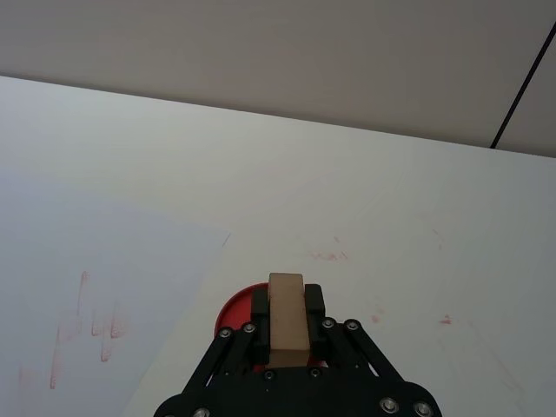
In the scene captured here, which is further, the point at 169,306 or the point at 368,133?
the point at 368,133

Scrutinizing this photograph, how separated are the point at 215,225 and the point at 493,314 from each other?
202 millimetres

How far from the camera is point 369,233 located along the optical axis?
0.862 feet

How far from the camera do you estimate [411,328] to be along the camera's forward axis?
21.2cm

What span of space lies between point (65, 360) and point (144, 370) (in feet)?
0.15

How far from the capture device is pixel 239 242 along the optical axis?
0.822 feet

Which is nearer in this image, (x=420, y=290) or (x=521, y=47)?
(x=420, y=290)

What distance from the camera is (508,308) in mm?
226

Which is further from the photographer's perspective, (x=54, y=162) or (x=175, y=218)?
(x=54, y=162)

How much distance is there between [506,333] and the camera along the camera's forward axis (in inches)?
8.40

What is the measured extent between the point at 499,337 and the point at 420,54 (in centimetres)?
24.9

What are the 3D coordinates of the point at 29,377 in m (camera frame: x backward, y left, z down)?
(-0.182, 0.134, 0.091)

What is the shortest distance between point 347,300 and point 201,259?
0.338 ft

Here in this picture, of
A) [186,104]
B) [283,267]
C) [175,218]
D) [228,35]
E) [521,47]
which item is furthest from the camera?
[186,104]

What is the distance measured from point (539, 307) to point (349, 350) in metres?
0.18

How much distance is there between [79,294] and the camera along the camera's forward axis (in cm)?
21.7

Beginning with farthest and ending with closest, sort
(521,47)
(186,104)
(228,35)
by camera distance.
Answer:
(186,104) > (228,35) > (521,47)

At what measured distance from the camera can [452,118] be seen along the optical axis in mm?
352

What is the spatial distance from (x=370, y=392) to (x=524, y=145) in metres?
0.36

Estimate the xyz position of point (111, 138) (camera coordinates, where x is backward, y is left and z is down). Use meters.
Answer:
(-0.341, 0.169, -0.070)

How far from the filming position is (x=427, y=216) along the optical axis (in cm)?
27.8

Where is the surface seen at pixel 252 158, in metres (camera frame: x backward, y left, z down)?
(-0.320, 0.026, -0.047)

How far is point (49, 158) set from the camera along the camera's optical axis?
318 mm
